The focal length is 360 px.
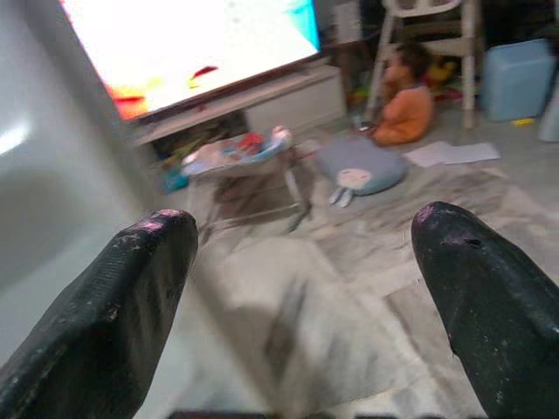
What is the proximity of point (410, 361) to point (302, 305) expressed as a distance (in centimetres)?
33.1

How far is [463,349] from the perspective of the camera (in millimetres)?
80

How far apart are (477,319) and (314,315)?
1.00m

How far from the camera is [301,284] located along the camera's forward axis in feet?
3.73

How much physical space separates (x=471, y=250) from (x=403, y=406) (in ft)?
2.86

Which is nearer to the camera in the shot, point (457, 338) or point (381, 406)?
point (457, 338)

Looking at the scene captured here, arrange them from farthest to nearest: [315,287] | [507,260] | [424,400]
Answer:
[315,287] > [424,400] > [507,260]

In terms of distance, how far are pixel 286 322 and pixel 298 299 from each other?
0.08 m

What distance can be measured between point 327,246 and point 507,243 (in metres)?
1.19

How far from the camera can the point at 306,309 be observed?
3.459 feet

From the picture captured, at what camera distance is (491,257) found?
0.07 m

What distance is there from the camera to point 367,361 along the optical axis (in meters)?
0.89

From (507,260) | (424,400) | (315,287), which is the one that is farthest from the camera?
(315,287)

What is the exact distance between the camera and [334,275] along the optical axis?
113.5 centimetres

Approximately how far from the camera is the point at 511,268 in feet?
0.21

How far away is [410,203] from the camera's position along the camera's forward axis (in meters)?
1.34

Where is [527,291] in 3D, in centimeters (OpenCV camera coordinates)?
(4.3, 1.5, 6.2)

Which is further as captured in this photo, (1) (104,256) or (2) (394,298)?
(2) (394,298)

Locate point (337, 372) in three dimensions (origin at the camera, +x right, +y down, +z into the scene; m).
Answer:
(0.135, 0.409, 0.884)

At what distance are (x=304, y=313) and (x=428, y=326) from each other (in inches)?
13.24

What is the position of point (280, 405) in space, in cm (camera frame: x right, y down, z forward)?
(-0.6, 47.5, 85.4)

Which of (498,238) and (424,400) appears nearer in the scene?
(498,238)

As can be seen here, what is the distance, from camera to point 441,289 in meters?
0.09
